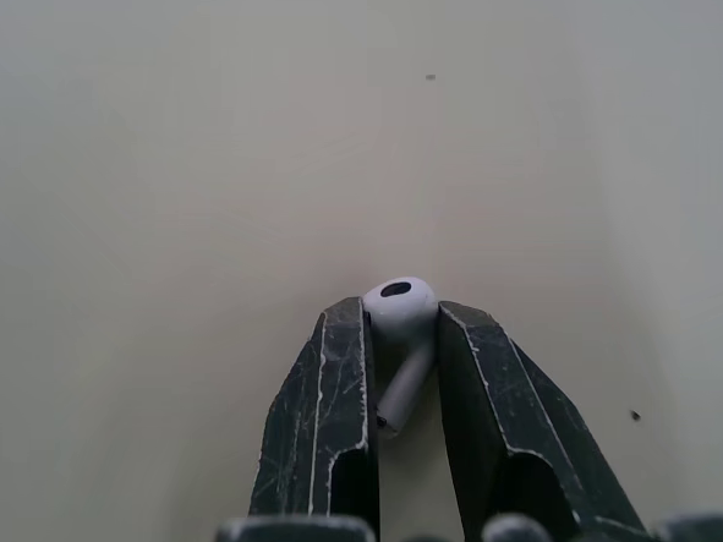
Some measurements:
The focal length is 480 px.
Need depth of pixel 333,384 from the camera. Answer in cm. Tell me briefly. 6.7 cm, roughly.
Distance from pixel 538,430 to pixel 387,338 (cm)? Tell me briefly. About 3.6 cm apart.
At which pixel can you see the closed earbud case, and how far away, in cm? This photo doesn't show any closed earbud case.
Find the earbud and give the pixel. 399,305
